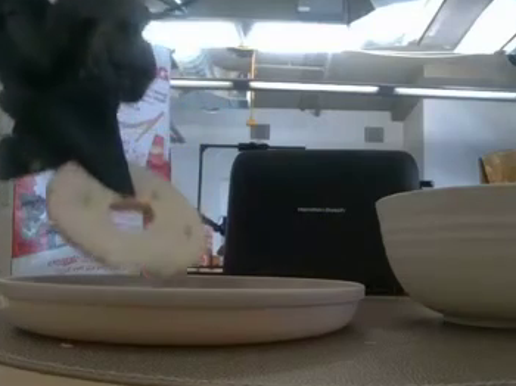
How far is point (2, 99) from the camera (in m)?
0.318
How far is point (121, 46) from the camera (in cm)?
34.9
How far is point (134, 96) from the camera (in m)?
0.393
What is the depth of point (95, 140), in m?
0.310
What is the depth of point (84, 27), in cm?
27.8
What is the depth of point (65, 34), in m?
0.256
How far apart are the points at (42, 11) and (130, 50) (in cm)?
10.2
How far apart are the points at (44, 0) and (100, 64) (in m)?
0.067
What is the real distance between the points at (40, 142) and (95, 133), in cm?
3.7
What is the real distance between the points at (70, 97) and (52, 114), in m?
0.015
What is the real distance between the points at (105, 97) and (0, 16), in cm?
7.8
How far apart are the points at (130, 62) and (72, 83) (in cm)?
7.1
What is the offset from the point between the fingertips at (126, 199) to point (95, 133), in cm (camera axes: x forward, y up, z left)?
-1.0, 4.3, 1.7
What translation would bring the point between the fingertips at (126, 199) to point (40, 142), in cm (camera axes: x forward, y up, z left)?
-0.9, 3.7, 5.3
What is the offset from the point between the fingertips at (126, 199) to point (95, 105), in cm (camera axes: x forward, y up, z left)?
-0.4, 6.2, 1.9
